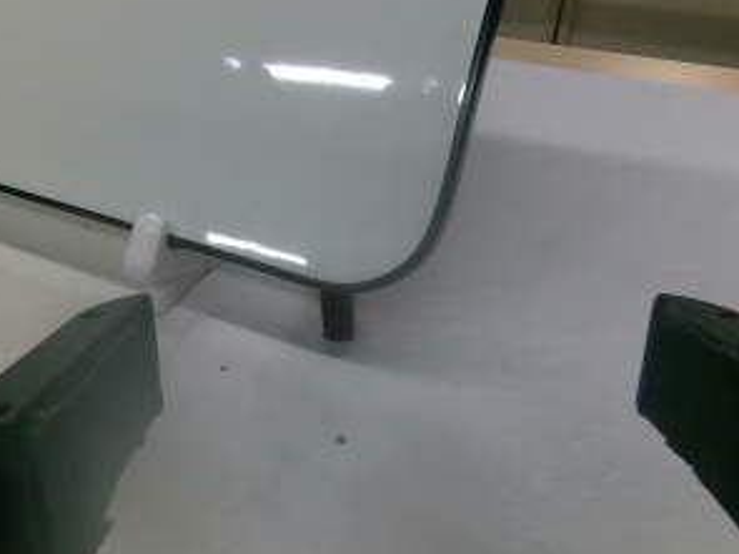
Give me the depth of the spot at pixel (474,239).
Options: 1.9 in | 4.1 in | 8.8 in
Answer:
8.8 in
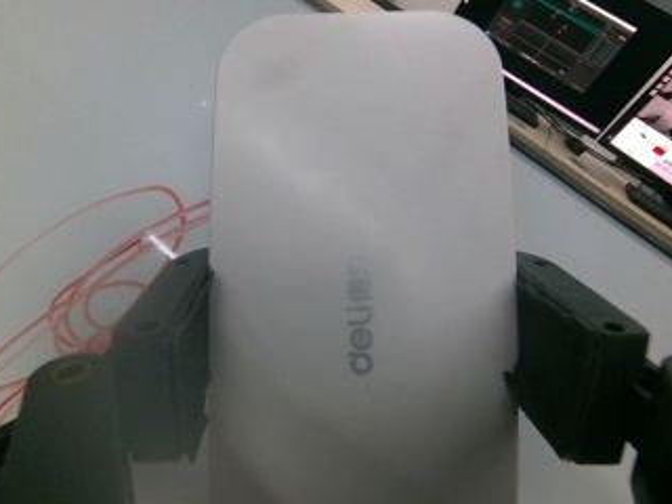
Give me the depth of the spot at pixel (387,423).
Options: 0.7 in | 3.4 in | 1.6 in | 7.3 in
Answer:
3.4 in
